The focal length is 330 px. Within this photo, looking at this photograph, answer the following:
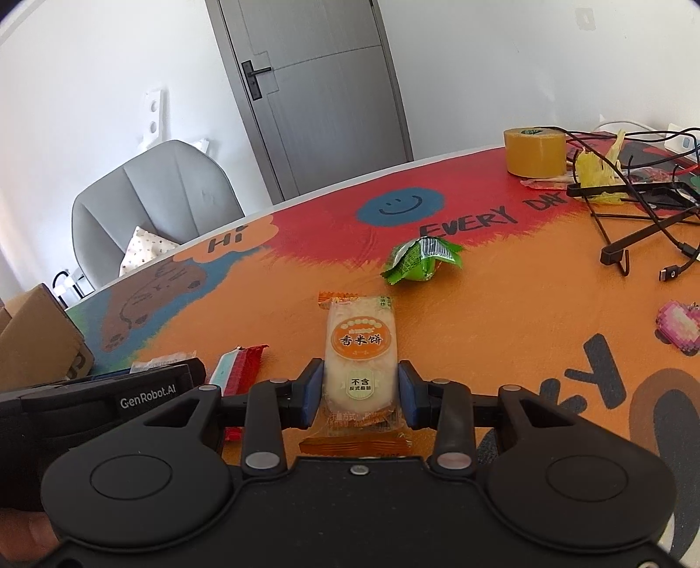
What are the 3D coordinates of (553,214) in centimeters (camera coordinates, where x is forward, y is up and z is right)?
(25.7, 6.8, 17.7)

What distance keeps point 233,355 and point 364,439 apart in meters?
0.106

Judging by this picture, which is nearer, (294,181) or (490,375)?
(490,375)

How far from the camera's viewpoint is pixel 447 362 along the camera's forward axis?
16.9 cm

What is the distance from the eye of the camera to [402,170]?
0.420 meters

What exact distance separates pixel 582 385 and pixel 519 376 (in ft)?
0.115

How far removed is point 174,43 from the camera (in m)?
1.113

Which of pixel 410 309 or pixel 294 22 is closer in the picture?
pixel 410 309

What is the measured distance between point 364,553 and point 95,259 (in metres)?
0.849

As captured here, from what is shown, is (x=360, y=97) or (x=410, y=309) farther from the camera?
(x=360, y=97)

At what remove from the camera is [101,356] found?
0.252 m

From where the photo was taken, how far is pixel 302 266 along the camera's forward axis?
283 mm

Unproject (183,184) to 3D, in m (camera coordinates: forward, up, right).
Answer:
(0.750, 0.277, -0.470)

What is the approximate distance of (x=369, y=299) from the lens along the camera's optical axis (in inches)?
6.42

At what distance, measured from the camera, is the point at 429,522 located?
4.1cm

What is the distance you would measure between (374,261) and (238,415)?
0.630ft

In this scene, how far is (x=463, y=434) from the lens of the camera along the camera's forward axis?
0.067 metres

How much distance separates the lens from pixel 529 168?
1.037ft

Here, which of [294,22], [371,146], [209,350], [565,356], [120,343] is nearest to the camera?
[565,356]

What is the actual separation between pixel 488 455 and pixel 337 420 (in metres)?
0.068

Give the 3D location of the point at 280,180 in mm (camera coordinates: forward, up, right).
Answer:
(1712, 597, -438)

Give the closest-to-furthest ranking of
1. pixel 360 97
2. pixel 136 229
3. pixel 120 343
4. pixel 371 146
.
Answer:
1. pixel 120 343
2. pixel 136 229
3. pixel 360 97
4. pixel 371 146

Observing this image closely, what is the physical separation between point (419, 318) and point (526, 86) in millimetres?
860
